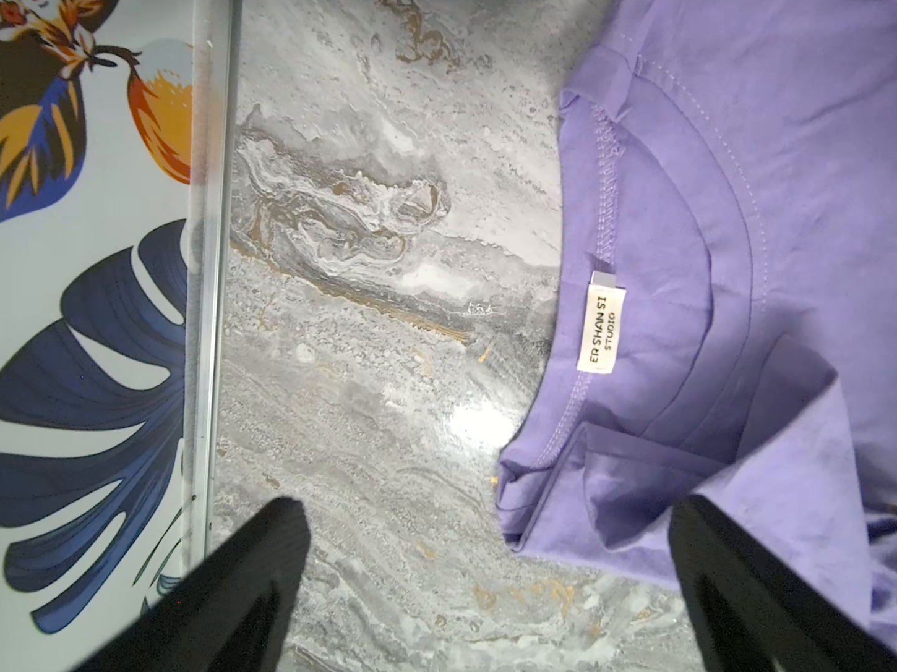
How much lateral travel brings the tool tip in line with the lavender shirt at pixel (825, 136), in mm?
My estimate is 135 mm to the right.

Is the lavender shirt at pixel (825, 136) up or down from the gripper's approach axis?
It's up in the gripper's frame.

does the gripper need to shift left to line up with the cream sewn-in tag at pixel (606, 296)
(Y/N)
N

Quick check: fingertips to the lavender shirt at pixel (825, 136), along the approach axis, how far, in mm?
That'd be 111 mm.

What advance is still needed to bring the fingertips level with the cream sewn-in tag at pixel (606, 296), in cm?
Looks like 10.8 cm.

